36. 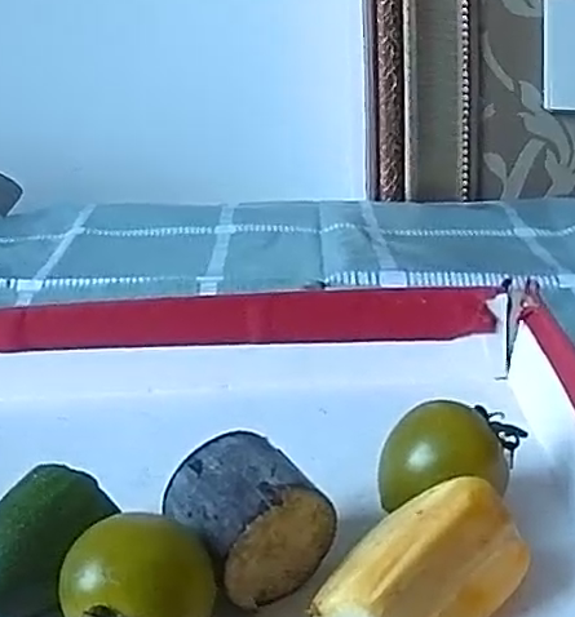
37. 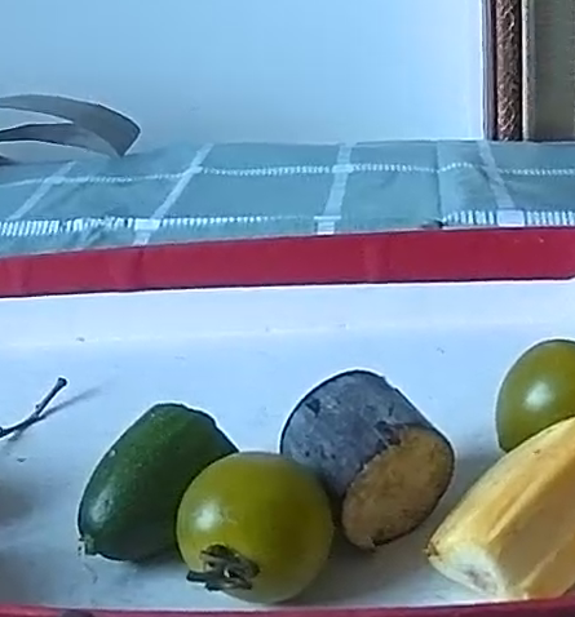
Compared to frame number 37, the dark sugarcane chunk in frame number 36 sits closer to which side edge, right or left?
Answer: left
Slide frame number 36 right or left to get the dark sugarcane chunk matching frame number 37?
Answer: right
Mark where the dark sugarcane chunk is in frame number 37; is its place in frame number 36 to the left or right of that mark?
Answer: left
